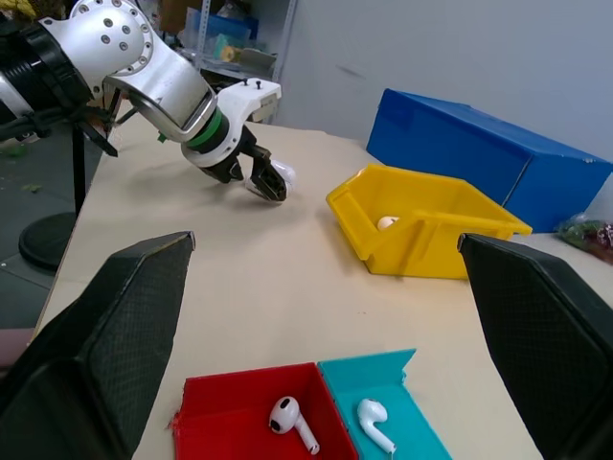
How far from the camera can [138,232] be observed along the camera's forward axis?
13.80 inches

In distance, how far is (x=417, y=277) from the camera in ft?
1.363

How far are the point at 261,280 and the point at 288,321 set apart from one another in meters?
0.052

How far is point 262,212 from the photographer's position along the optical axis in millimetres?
454

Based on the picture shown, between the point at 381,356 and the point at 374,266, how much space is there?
145 millimetres

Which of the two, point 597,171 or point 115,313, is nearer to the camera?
point 115,313

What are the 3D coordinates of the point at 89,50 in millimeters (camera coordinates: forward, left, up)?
(275, 155, 132)

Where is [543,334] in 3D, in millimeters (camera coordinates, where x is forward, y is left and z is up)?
(67, -44, -19)

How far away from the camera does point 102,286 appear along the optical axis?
0.065 m

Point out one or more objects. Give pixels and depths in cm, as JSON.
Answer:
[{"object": "earbuds", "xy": [290, 422], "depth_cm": 21.3}]

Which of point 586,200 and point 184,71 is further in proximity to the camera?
point 586,200

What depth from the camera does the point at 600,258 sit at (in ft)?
2.050

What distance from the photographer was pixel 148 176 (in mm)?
452

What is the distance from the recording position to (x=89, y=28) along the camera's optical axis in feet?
0.899

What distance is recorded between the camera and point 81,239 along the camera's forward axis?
1.048 feet

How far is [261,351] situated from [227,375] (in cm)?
6.4

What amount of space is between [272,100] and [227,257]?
0.192 meters

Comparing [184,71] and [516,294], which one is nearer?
[516,294]
